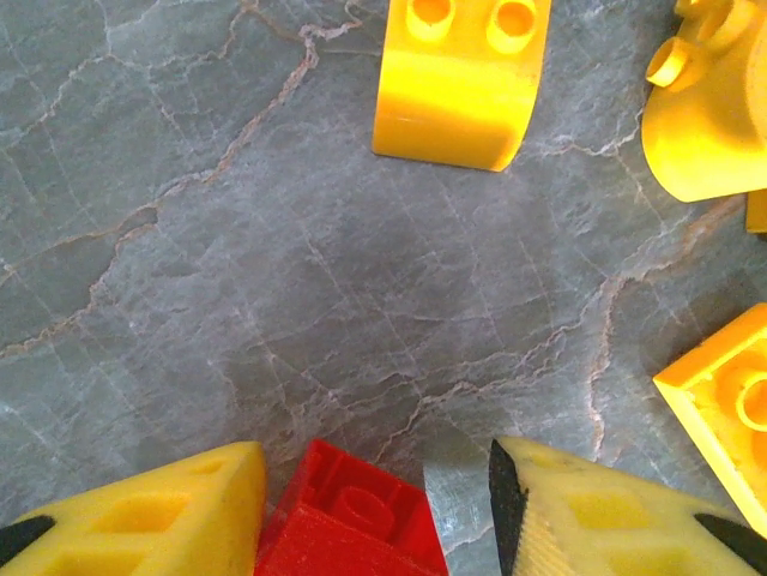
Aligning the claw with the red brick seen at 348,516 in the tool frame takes 0.6 centimeters to the left and 0.2 centimeters down.
